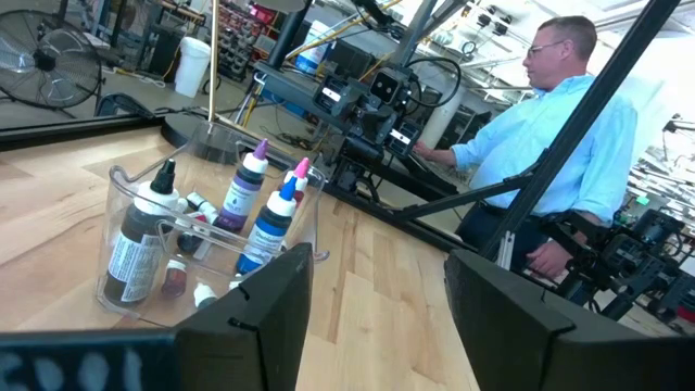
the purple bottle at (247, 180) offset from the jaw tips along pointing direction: 31 centimetres
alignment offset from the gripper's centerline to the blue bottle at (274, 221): 9 centimetres left, 8 centimetres down
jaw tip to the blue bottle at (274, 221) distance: 25 centimetres
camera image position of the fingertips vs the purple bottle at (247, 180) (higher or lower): lower
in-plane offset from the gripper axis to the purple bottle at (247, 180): 14 centimetres left, 7 centimetres down
